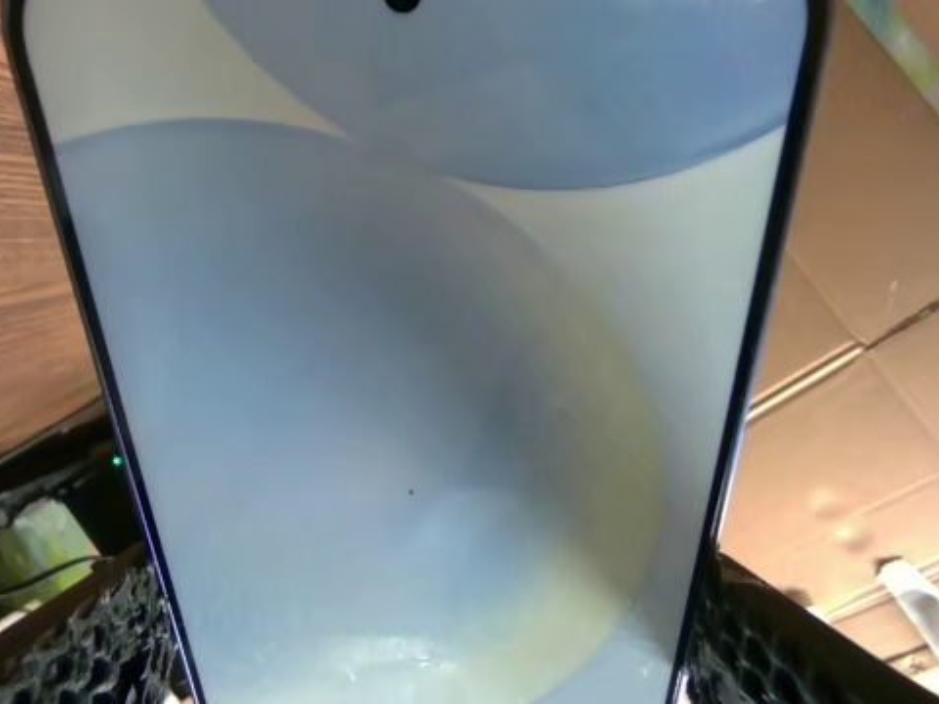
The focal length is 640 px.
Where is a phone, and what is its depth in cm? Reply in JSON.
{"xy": [421, 208], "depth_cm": 6.7}
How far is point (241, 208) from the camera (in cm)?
6.7
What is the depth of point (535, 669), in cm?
9.1
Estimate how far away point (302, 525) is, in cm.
8.3
